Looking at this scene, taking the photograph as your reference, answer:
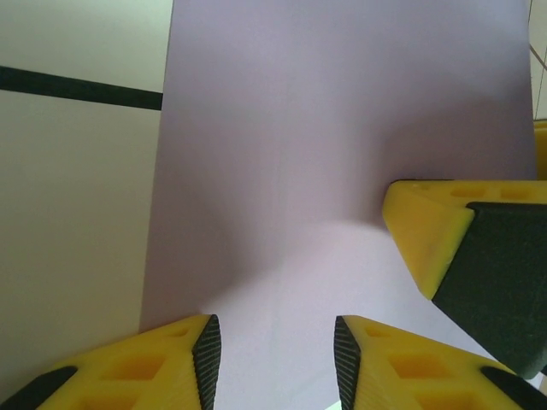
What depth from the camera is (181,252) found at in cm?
8.6

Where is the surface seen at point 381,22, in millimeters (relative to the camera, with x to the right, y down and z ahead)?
(43, -72, 131)

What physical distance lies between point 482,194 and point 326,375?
0.091 meters

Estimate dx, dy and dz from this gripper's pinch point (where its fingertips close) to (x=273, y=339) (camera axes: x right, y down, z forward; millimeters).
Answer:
(-1, 10, 20)

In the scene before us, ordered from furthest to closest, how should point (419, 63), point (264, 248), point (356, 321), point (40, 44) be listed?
point (419, 63) > point (264, 248) > point (356, 321) > point (40, 44)

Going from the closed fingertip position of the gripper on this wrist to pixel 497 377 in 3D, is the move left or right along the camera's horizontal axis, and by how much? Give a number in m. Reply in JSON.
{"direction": "right", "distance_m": 0.039}

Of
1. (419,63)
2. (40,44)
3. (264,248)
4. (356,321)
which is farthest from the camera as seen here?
(419,63)

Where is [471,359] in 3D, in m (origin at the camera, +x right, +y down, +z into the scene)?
(0.039, 0.030, 0.065)

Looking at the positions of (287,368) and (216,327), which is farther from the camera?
(287,368)

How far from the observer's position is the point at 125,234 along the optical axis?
7.6cm

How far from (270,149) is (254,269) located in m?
0.037

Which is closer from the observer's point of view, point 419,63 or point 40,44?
point 40,44

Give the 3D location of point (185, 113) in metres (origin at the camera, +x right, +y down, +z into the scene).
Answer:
(-0.021, -0.023, 0.082)

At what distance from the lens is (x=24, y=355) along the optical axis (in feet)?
0.215

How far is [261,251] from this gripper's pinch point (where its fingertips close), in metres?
0.024

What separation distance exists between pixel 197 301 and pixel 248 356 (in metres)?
0.029

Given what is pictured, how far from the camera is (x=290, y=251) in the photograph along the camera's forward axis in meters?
0.114

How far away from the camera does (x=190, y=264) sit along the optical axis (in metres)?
0.088

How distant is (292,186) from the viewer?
110 mm

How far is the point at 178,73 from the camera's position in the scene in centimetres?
7.9

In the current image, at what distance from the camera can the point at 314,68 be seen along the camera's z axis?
0.109 m

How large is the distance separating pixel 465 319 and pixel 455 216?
0.114ft

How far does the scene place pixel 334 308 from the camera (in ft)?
0.445

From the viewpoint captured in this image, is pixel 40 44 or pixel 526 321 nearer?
pixel 40 44

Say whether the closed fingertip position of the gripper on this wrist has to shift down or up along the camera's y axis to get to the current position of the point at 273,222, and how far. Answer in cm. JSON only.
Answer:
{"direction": "up", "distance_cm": 2.9}

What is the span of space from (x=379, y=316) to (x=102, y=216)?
0.438ft

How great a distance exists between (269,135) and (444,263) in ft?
0.216
